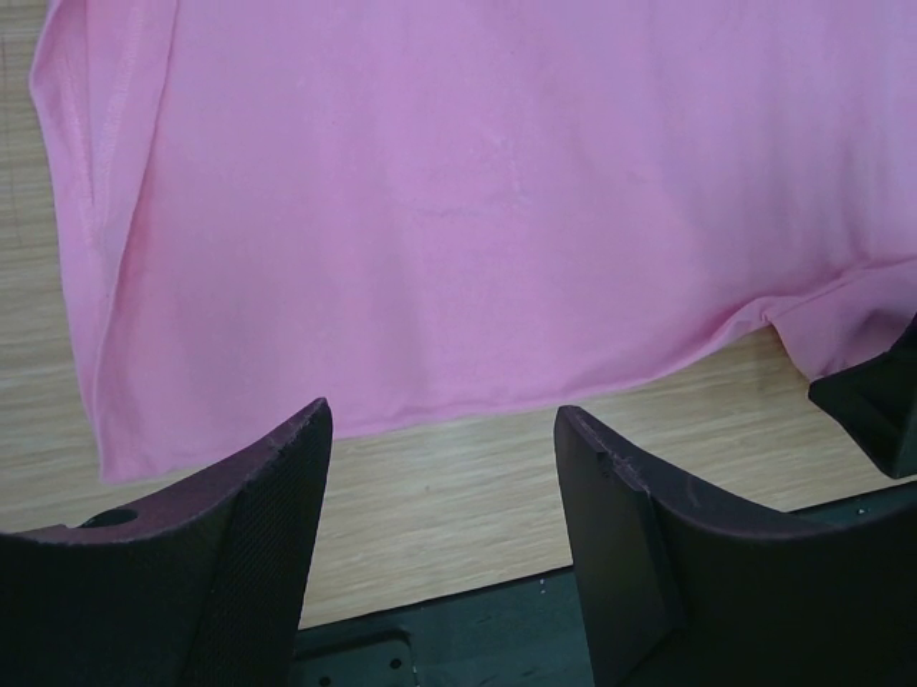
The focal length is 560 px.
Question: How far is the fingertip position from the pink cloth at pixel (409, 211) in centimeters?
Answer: I estimate 19.0 cm.

